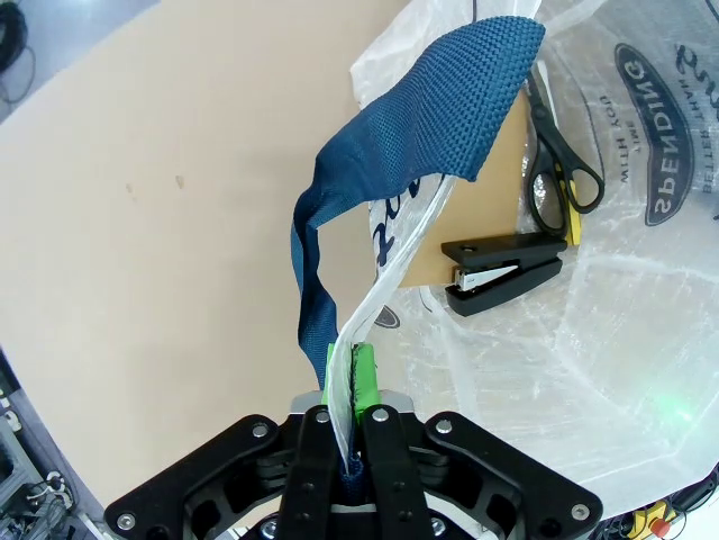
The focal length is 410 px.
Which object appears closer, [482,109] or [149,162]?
[482,109]

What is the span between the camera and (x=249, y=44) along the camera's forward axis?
1.066 feet

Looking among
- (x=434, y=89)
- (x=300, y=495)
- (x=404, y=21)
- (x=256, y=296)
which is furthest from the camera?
(x=256, y=296)

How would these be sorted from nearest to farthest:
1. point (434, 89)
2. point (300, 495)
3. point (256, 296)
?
point (300, 495), point (434, 89), point (256, 296)

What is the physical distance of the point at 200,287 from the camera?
378 millimetres

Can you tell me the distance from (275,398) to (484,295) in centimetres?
23.5

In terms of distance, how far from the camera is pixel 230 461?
9.4 centimetres

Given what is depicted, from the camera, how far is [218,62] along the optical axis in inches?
12.93

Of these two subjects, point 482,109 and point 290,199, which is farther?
point 290,199

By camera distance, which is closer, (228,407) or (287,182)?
(287,182)

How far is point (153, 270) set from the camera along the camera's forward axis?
37.4 centimetres

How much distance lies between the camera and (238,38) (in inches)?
12.73

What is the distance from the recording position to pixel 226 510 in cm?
9.4

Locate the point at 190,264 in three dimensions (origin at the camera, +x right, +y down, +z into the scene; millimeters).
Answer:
(-164, -10, 373)

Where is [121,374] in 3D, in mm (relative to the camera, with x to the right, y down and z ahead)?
(-271, 112, 402)

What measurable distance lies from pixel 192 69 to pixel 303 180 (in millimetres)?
156

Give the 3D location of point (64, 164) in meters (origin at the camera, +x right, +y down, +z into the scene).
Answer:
(-0.319, -0.120, 0.348)

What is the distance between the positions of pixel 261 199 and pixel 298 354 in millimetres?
153

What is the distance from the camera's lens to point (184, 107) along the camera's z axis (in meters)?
0.338

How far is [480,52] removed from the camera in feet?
0.311

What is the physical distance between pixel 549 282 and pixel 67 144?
1.650 ft

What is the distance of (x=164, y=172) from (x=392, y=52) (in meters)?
0.239
